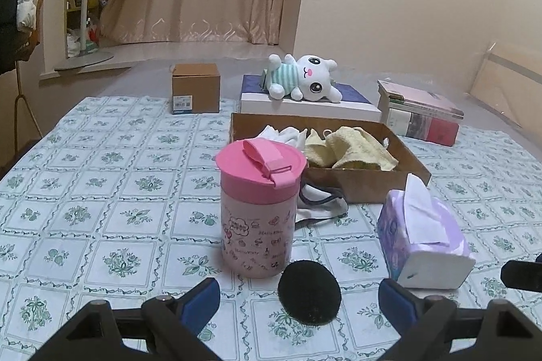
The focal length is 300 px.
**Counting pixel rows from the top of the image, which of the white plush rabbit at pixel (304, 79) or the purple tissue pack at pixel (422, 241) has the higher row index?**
the purple tissue pack

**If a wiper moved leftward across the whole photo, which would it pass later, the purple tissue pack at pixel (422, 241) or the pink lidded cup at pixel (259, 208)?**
the pink lidded cup

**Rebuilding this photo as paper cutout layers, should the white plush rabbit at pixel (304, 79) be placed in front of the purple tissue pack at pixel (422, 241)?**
no

